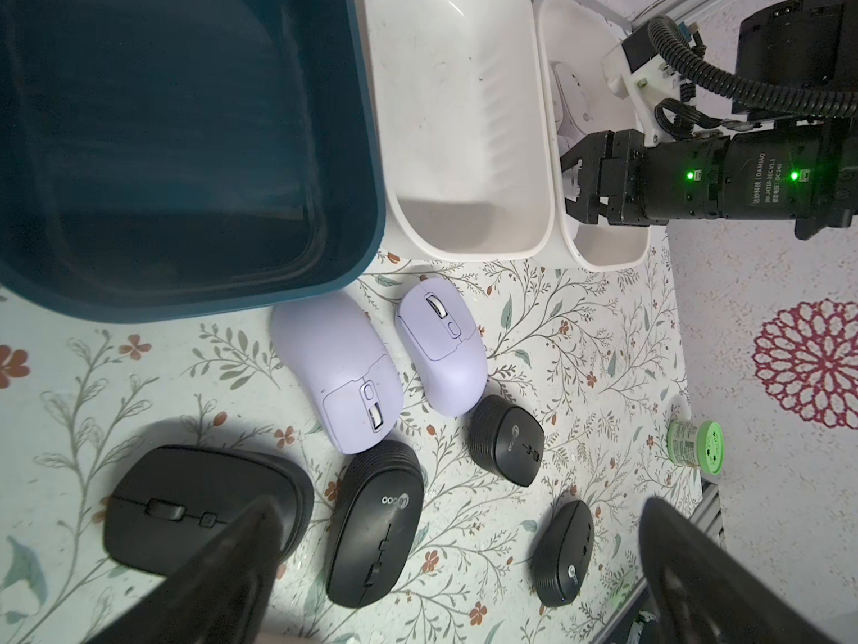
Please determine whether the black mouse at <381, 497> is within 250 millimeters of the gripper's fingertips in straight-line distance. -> yep
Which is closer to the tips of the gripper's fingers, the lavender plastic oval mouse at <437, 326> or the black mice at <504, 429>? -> lavender plastic oval mouse
